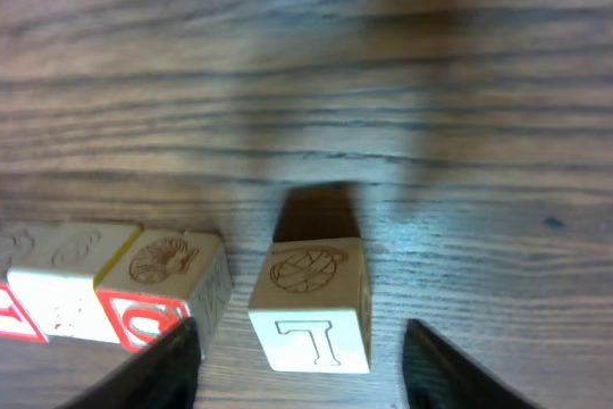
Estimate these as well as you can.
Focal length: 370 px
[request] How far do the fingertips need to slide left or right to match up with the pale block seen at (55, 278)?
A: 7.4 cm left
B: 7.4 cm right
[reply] A
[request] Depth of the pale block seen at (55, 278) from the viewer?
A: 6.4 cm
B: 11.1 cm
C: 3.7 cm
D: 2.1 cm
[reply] B
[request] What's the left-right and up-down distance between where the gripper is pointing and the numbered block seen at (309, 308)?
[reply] 0.3 cm right, 0.6 cm up
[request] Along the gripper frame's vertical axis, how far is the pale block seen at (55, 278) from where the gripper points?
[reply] 0.4 cm up
